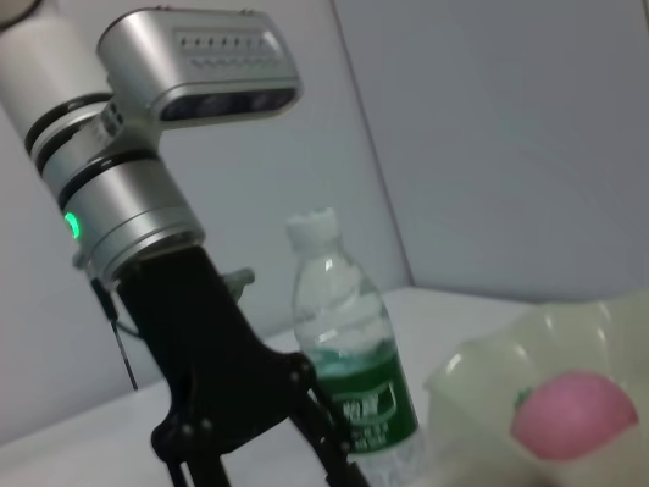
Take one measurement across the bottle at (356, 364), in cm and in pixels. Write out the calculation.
Real size ≈ 17.6 cm
Endpoints: (301, 217), (401, 483)
Size in the image = √((401 − 301)² + (483 − 217)²) = 284 px
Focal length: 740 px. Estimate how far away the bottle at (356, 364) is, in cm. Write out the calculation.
Distance = focal length × real size / size in the image = 740 × 17.6 / 284 = 45.9 cm
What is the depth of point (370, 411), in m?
0.44
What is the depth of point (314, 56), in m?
0.89
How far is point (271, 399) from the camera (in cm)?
33.9
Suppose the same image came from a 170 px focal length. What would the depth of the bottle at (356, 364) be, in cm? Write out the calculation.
Distance = focal length × real size / size in the image = 170 × 17.6 / 284 = 10.5 cm
